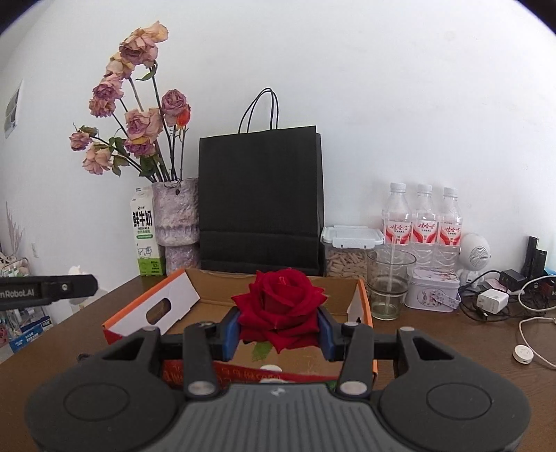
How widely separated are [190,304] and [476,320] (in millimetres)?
534

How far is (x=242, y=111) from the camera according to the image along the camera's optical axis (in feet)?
1.768

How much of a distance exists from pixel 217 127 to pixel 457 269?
644 millimetres

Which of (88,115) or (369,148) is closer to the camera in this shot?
(369,148)

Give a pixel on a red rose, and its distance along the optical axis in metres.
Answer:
[279,306], 0.121 metres

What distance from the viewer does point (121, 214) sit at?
28.64 inches

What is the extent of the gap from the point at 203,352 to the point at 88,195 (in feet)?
3.260

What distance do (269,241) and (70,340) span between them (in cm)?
42.7

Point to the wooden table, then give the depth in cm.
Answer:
[463, 336], 32.7 cm

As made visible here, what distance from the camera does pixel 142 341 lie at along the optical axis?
0.260ft

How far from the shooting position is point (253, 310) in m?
0.124

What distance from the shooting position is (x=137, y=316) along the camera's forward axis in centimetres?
32.8

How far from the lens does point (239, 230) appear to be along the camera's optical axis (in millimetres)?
508

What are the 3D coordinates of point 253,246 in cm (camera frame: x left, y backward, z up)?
(5.2, -50.8, 0.9)

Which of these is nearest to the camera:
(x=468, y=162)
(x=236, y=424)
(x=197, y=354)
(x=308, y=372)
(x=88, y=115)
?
(x=236, y=424)

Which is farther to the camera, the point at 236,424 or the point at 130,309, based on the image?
the point at 130,309

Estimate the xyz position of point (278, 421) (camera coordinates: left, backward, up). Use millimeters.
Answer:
(0, -45, -35)

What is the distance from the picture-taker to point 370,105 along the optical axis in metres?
0.467

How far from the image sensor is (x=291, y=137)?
0.429 meters
